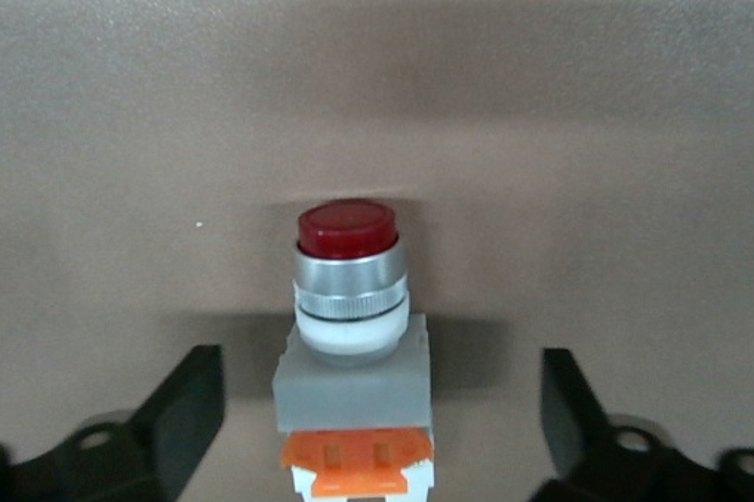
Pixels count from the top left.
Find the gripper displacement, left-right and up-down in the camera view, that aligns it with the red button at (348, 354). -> 0.01 m left; 0.02 m up.
